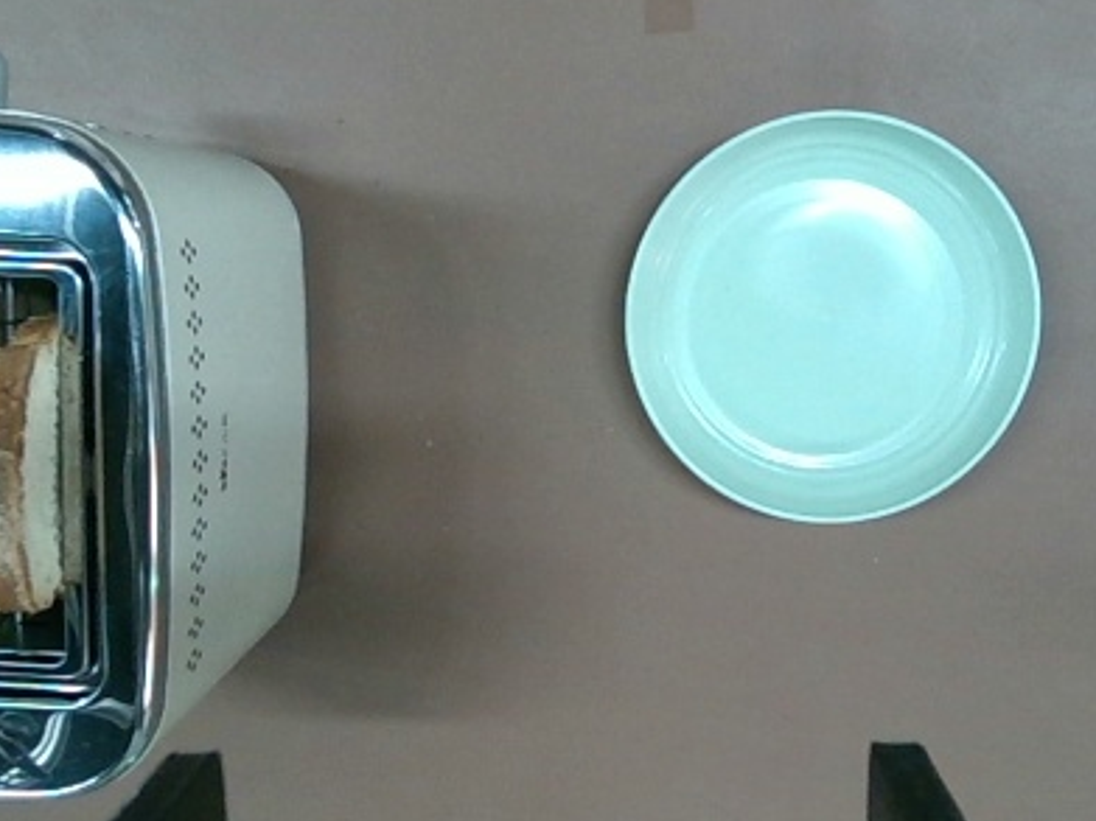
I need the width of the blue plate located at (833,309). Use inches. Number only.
7.9
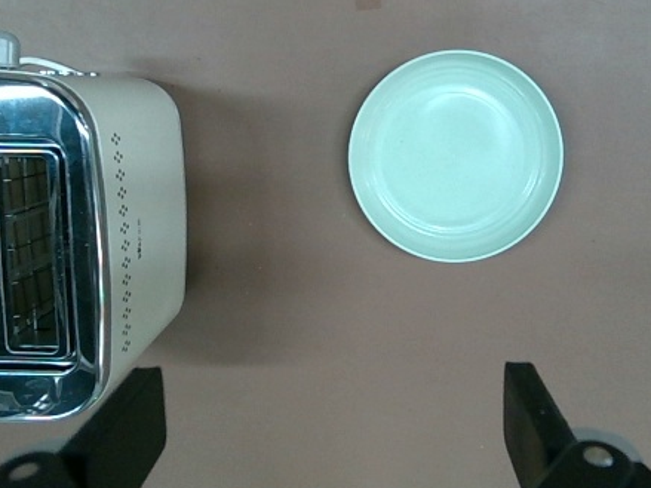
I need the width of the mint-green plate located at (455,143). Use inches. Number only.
7.9
